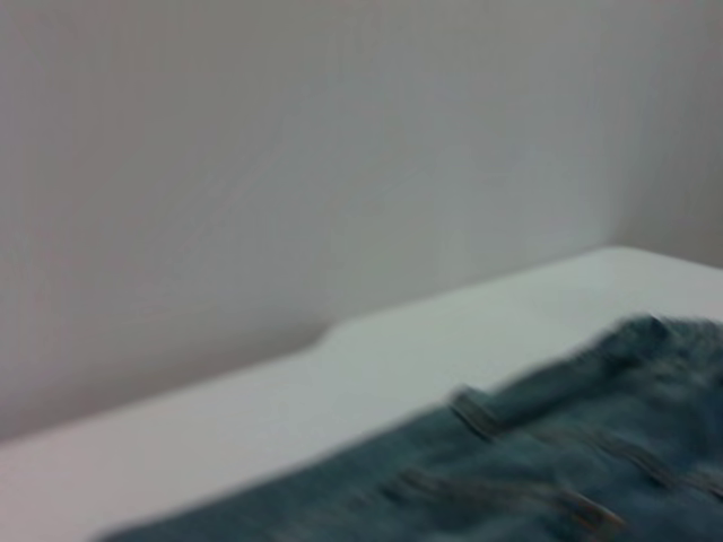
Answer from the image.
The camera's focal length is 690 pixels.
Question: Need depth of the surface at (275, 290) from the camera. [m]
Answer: Around 0.460 m

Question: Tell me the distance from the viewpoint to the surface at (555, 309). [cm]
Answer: Around 53.4 cm

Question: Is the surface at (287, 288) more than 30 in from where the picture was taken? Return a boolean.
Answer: False

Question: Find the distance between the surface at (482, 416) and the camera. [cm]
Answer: Around 37.0 cm

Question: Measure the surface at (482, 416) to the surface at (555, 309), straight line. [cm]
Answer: Around 19.2 cm

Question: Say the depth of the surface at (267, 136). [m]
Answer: Around 0.422 m

